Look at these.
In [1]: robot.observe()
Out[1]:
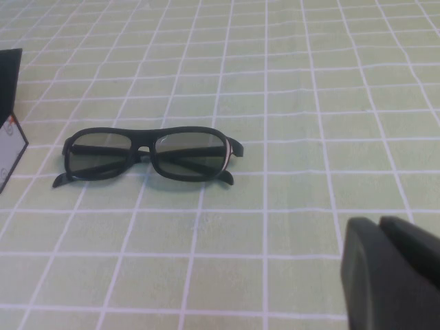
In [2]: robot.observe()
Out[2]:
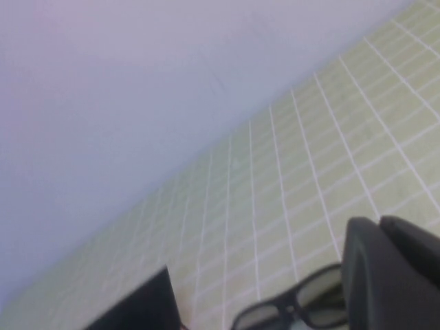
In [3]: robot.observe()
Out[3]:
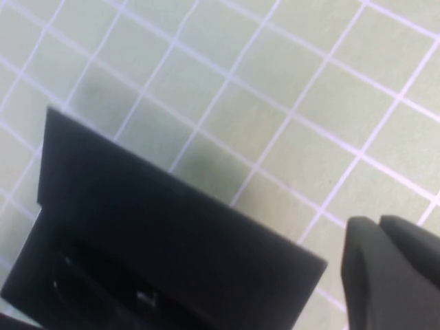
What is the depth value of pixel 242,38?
11.5 inches.
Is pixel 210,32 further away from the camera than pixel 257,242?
Yes.
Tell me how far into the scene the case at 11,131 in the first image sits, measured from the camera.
14.7 inches.
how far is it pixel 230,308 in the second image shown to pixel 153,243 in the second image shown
11.3 inches.
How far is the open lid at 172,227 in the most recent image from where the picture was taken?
9.0 inches.
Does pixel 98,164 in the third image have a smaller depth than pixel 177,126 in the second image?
Yes.
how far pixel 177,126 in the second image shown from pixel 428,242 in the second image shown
29.3 inches.
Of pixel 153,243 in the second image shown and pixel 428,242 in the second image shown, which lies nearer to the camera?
Pixel 428,242 in the second image shown.
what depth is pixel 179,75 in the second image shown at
29.9 inches.
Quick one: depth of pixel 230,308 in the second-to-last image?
18.6 inches.
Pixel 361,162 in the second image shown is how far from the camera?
19.9 inches.
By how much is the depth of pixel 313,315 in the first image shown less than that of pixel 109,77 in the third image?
2.7 inches.
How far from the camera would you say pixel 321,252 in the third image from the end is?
11.3 inches.
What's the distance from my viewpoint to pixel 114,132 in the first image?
14.9 inches.
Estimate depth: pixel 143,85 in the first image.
18.9 inches.
